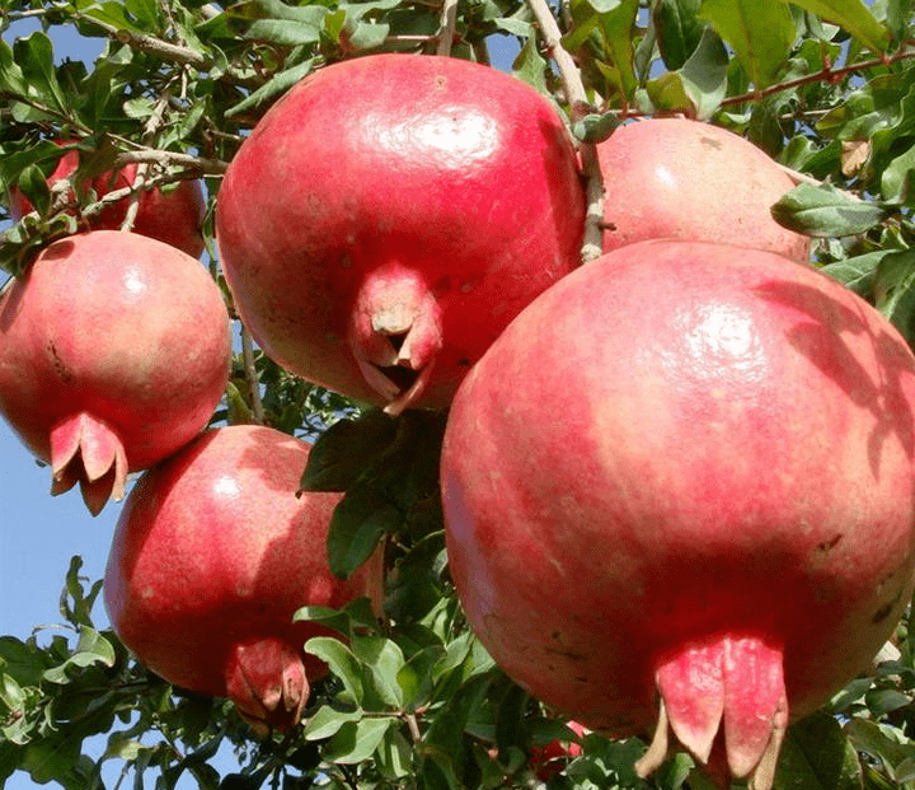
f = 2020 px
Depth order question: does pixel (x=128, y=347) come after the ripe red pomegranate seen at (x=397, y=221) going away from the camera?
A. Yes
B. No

A

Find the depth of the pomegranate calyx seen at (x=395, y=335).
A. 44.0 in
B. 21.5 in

B

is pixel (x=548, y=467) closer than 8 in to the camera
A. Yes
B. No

B

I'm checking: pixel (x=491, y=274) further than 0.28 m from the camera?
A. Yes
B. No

A

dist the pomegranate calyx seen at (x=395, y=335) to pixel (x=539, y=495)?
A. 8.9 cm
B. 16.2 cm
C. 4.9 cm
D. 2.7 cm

A

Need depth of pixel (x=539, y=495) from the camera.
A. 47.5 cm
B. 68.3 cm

A

